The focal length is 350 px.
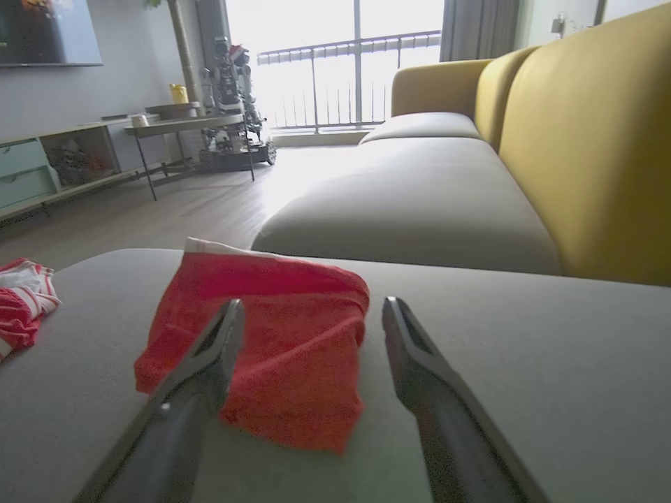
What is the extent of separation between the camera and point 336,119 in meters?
3.654

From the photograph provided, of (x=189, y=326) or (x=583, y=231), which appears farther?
(x=583, y=231)

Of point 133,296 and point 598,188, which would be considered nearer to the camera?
point 133,296

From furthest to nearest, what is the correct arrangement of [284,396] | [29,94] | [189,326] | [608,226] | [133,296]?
[29,94] > [608,226] > [133,296] > [189,326] > [284,396]

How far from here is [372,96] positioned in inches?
137.17

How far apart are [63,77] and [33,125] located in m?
0.426

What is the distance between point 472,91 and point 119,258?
2.355m

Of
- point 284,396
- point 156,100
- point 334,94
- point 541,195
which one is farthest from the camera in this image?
point 334,94

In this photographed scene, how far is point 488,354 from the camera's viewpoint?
28.2 centimetres

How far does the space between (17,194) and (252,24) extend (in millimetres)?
2807

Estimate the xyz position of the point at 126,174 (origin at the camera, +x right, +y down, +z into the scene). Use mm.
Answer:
(-1466, -543, 2308)

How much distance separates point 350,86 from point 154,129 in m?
2.111

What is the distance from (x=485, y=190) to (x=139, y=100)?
3.081 m

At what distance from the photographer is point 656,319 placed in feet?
1.048

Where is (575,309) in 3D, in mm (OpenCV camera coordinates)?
(222, 54, 337)

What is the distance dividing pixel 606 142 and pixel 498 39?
2.984 metres

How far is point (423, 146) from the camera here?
1218mm

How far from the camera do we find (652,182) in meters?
0.427

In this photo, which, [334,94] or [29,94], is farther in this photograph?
[334,94]

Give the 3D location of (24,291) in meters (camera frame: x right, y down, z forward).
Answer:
(-0.342, 0.045, 0.348)

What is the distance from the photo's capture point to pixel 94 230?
1.769 meters

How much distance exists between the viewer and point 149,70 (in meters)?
2.864

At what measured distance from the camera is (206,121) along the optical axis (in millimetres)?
2203
